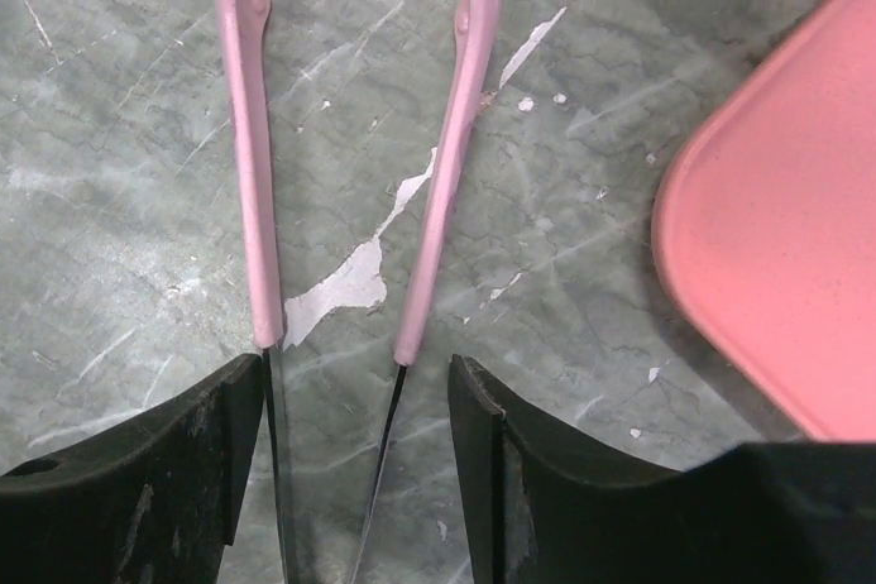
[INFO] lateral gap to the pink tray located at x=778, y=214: right: 4.4 in
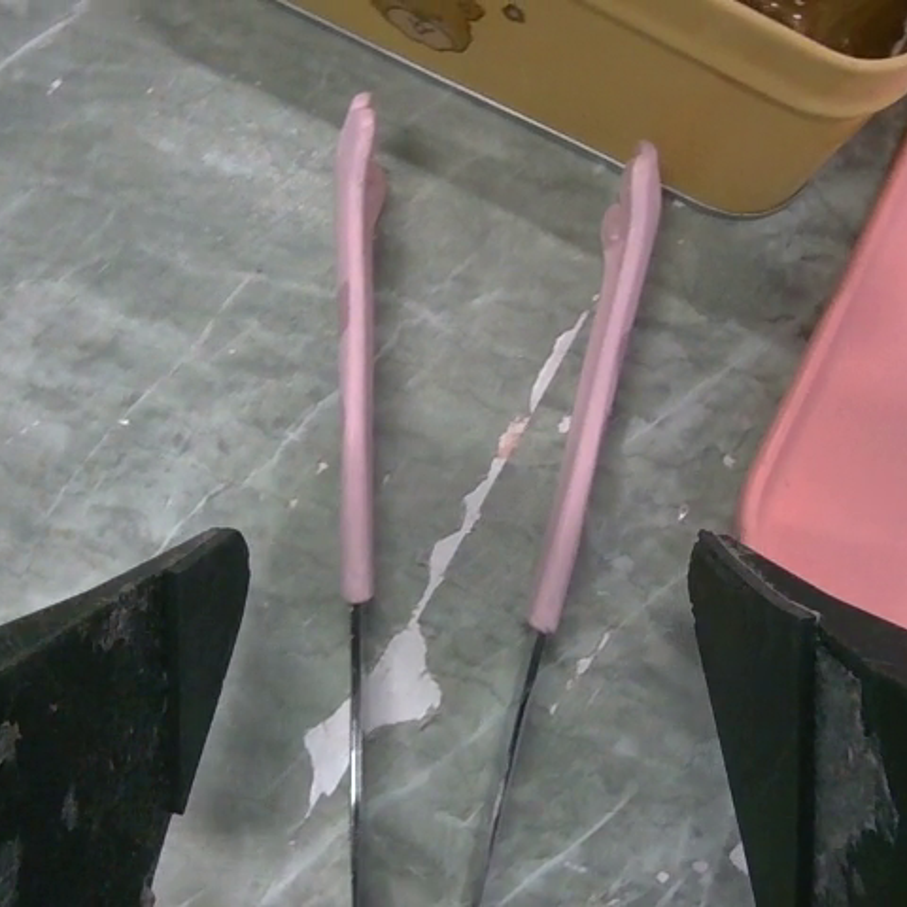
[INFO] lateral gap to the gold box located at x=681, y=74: right: 1.5 in
